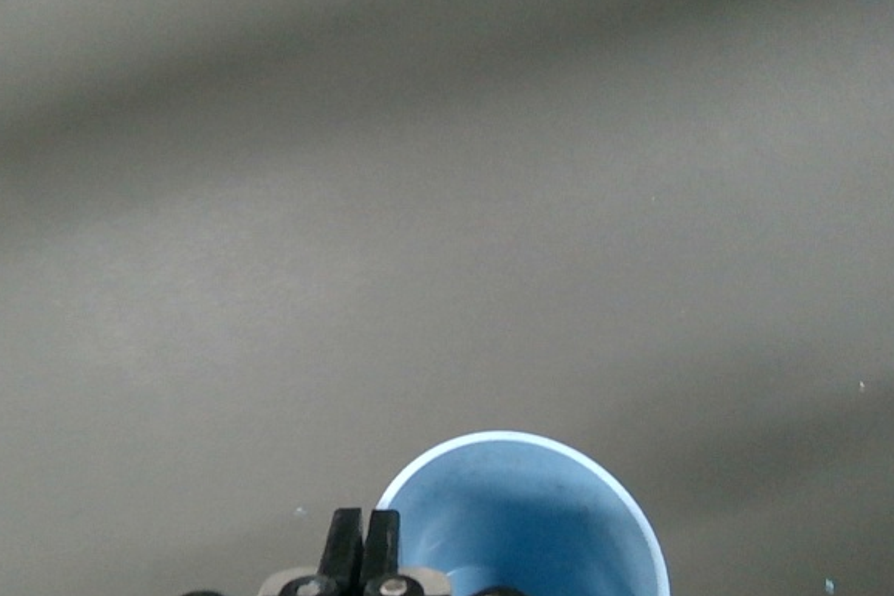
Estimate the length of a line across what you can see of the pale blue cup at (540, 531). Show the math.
Real span ≈ 7.4 cm
Edges: (390, 484), (666, 572)
Span in the image = √((666 - 390)² + (572 - 484)²) = 290 px
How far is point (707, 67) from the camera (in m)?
0.442
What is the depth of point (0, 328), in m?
0.496
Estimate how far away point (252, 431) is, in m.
0.484
